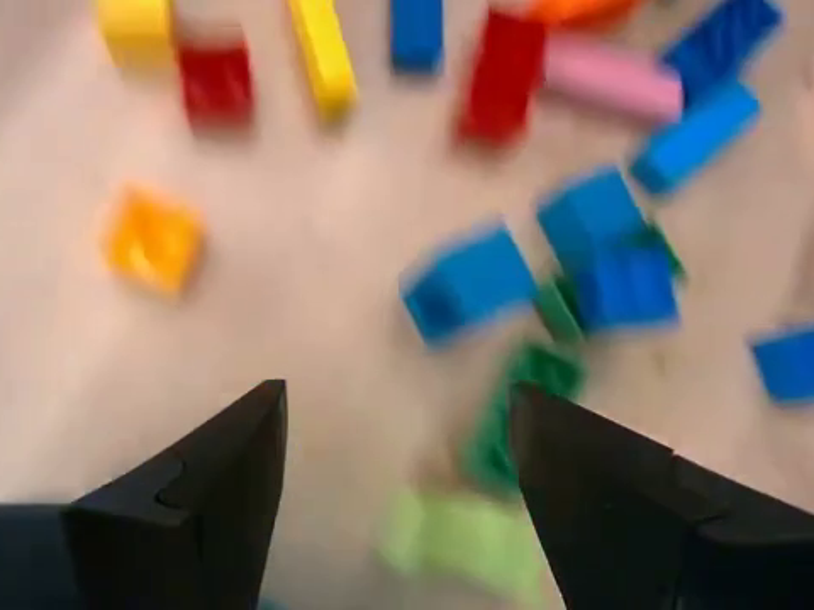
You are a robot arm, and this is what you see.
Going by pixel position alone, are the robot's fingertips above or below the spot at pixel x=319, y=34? The robot's fingertips appear below the spot at pixel x=319, y=34 in the photo.
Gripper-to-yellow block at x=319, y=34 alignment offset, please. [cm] Move 1.7cm left and 8.8cm up.
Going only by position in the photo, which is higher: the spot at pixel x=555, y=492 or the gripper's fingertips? In the photo, the gripper's fingertips appear higher than the spot at pixel x=555, y=492.
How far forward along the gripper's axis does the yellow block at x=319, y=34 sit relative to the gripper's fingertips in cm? Approximately 17.8cm.
